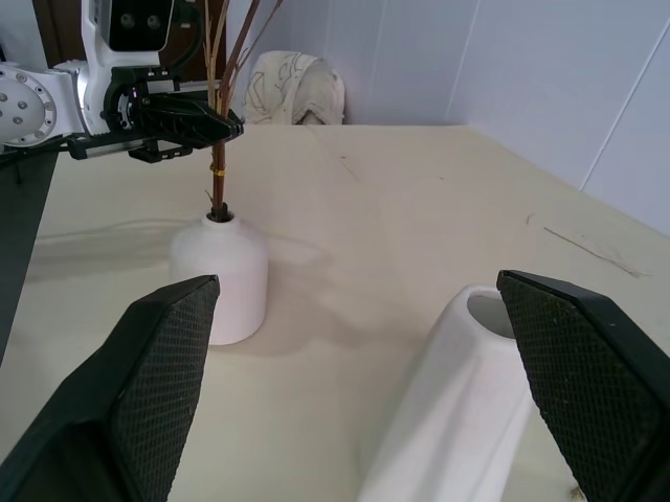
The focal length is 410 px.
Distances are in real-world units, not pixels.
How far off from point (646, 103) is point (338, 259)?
0.515 metres

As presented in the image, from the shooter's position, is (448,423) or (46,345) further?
(46,345)

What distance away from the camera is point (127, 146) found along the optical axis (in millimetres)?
274

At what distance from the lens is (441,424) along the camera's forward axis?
0.170 metres

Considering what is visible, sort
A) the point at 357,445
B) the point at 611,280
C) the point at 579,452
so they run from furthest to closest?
the point at 611,280, the point at 357,445, the point at 579,452

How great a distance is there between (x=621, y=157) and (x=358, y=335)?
1.798 feet

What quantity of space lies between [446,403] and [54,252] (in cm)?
35.4

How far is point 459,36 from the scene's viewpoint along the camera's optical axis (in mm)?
842

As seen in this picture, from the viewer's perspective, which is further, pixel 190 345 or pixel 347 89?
pixel 347 89

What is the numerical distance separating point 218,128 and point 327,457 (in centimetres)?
21.0

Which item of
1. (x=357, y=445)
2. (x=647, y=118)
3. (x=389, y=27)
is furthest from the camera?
(x=389, y=27)

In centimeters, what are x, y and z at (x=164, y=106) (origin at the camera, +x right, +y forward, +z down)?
(-10.7, 26.6, -9.4)

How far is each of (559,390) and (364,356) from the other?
246 mm

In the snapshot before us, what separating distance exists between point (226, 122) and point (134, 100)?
6.6cm

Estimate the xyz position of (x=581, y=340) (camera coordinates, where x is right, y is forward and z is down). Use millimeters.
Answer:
(44, 71, 16)

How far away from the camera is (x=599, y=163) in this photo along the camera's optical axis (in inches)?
25.64

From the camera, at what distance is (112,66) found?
0.851 feet

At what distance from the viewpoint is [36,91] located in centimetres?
26.7

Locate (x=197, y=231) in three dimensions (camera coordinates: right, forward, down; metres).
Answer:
(-0.084, 0.261, -0.012)

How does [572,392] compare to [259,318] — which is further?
[259,318]

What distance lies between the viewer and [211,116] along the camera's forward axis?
10.03 inches

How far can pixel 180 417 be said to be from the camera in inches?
2.97

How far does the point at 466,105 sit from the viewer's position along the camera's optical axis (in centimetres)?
86.4
